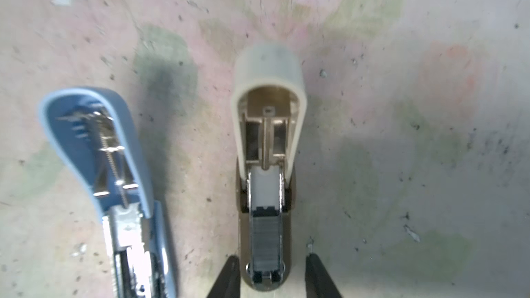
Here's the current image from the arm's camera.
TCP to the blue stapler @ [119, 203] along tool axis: 2 cm
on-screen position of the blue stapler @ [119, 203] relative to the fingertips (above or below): Above
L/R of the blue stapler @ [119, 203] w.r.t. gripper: Left
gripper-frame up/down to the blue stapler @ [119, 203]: 1 cm up
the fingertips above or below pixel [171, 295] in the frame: Above
